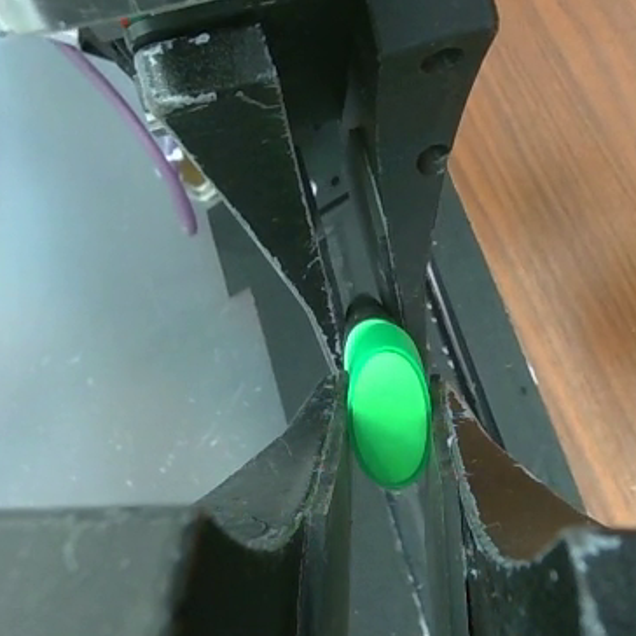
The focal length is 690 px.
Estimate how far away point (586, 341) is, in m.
0.33
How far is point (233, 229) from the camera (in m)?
0.45
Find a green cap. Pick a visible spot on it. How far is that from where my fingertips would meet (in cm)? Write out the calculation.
Where the fingertips would meet: at (390, 390), depth ~ 14.9 cm
Green cap: at (388, 388), depth ~ 12.2 cm
Ahead = object depth - fingertip depth = 12.2 - 14.9 = -2.7 cm
Right of the fingertips ~ 0.0 cm
Down from the fingertips ~ -0.3 cm
Straight-line distance = sqrt(ahead**2 + right**2 + down**2) = sqrt((-2.7)**2 + 0.0**2 + (-0.3)**2) = 2.7 cm
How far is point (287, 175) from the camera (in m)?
0.14
